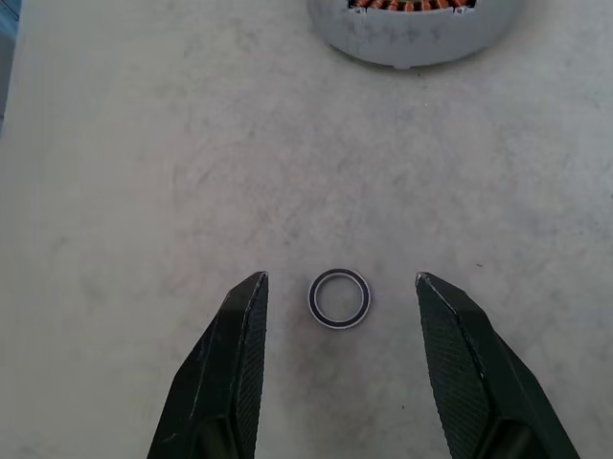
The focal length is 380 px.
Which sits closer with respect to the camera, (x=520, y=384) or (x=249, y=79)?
(x=520, y=384)

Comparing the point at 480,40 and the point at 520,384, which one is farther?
the point at 480,40

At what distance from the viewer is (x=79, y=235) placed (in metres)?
0.151

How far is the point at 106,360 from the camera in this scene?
0.132m

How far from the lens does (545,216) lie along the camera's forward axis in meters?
0.123

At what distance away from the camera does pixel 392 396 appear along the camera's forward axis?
114 millimetres

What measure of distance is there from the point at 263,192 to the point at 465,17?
3.62 inches

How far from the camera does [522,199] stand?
0.413 ft

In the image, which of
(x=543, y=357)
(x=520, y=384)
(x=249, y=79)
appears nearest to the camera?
(x=520, y=384)

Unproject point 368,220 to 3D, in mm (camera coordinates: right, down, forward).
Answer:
(23, -3, 132)

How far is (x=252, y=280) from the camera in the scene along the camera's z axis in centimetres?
9.3

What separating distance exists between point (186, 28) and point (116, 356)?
15.4cm

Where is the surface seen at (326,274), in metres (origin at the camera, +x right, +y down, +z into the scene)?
(0.008, 0.016, 0.128)

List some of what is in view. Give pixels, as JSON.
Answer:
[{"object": "tiny metal ring", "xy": [339, 298]}]

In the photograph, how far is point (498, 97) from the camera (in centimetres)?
14.0

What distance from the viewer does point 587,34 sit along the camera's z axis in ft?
0.471

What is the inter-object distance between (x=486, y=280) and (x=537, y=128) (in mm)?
60

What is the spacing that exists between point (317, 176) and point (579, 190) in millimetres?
88
